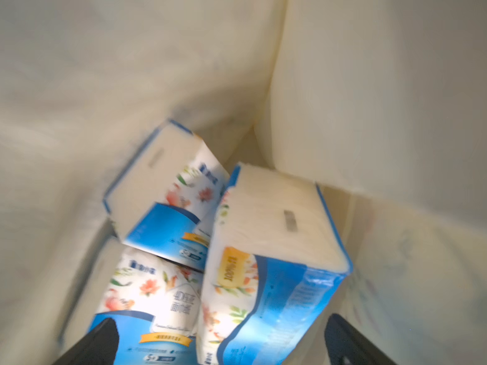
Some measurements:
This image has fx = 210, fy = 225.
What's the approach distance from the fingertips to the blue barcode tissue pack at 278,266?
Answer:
17 mm.
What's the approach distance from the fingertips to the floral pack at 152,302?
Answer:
51 mm.
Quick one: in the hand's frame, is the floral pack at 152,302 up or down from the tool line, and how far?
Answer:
Down 57 mm.
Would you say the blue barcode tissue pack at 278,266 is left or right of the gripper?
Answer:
Right.
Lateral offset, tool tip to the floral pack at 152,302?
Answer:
Left 54 mm.
